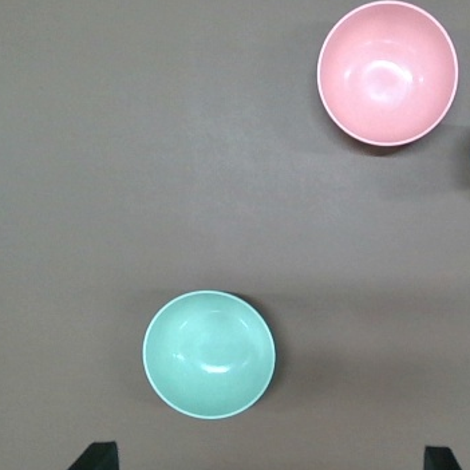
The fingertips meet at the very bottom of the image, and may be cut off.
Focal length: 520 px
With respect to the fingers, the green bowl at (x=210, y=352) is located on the left.
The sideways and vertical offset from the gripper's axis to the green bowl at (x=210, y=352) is 9.5 cm left and 8.1 cm down.
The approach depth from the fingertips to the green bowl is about 40.6 cm.
